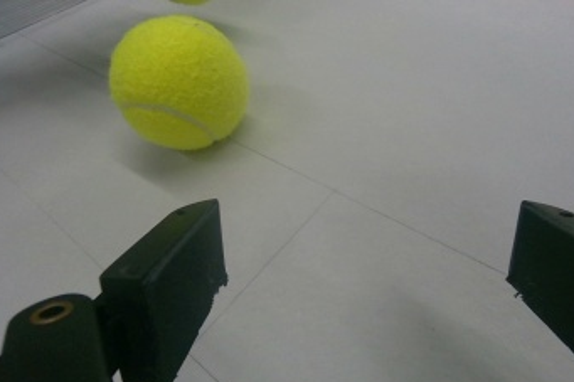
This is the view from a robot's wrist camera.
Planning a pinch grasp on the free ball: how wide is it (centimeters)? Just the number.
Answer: 6
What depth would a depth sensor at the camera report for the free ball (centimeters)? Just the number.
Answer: 16
